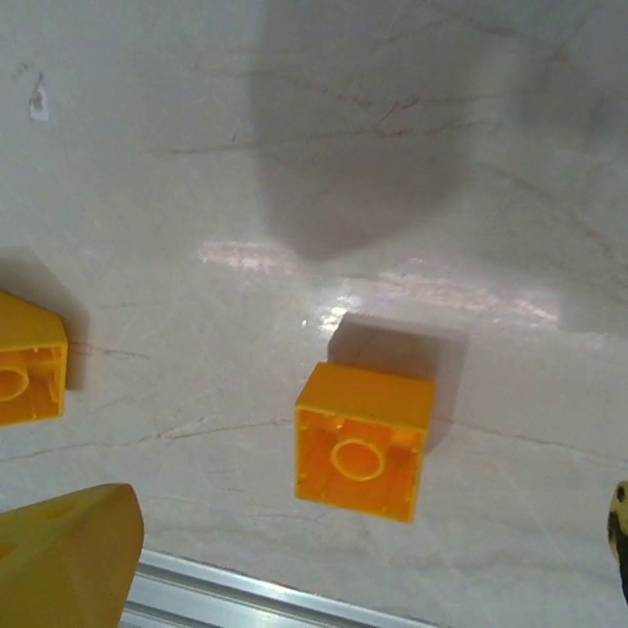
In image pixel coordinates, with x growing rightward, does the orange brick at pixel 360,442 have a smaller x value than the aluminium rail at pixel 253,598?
No.
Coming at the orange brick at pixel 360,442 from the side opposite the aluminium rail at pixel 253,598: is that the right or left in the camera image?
Right.
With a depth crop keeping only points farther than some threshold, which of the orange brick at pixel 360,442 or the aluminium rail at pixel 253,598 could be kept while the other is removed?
The aluminium rail.
